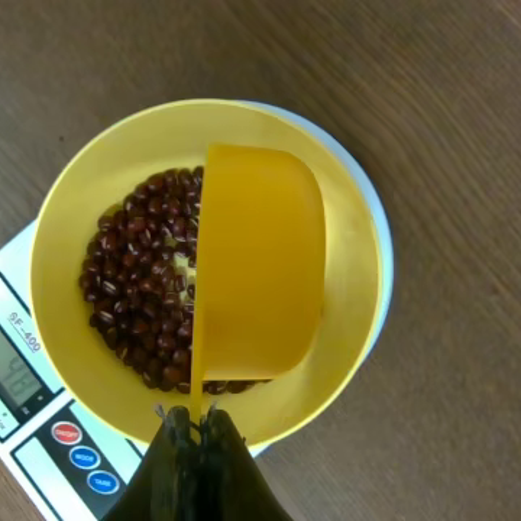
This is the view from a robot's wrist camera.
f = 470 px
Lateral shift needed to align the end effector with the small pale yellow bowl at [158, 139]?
left 1.8 cm

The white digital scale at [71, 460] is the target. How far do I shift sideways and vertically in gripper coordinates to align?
left 6.4 cm / down 10.9 cm

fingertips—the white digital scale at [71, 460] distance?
roughly 15.6 cm

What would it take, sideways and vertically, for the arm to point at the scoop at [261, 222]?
right 1.3 cm / up 3.5 cm

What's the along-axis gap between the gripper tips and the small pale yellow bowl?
roughly 10.7 cm

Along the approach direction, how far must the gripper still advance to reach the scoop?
roughly 2.6 cm

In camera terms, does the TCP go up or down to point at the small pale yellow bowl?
up

